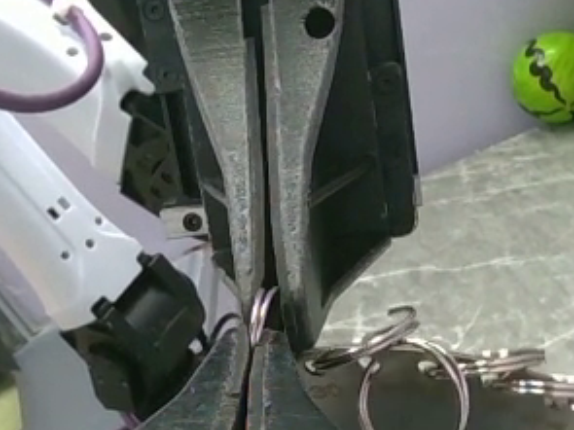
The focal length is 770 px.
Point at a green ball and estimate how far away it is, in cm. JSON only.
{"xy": [557, 71], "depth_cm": 67.6}
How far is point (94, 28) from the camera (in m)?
0.352
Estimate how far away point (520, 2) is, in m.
0.713
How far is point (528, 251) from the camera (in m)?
0.592
